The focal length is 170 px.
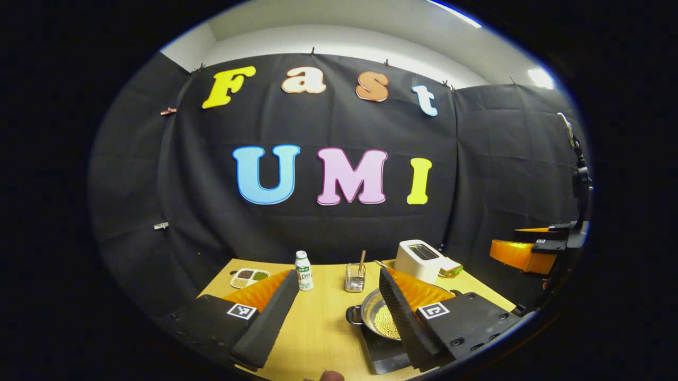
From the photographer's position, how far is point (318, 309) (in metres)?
0.453

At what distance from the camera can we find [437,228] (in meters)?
1.026

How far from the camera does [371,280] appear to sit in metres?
0.628

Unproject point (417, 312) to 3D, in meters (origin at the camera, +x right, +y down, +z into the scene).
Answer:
(0.043, 0.074, 0.063)

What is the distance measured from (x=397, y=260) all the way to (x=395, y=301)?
0.699 metres

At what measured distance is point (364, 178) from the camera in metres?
0.876

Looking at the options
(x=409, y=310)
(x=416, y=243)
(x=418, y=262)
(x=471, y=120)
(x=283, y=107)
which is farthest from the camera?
(x=471, y=120)

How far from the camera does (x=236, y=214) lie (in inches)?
29.56

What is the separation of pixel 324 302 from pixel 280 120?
94.3 cm

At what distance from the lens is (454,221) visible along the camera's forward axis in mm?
1009

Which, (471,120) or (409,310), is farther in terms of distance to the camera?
(471,120)

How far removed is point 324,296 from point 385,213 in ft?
1.940

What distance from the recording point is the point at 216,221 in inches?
28.31

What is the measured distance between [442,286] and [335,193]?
2.303 feet

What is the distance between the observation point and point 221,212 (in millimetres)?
725

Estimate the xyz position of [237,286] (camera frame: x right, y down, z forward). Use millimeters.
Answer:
(-412, 428, 502)

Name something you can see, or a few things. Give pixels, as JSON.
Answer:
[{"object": "wooden table", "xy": [318, 328]}, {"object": "pot", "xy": [375, 317]}, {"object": "loop handle", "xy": [354, 315]}]

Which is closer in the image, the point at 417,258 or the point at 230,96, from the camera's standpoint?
the point at 417,258
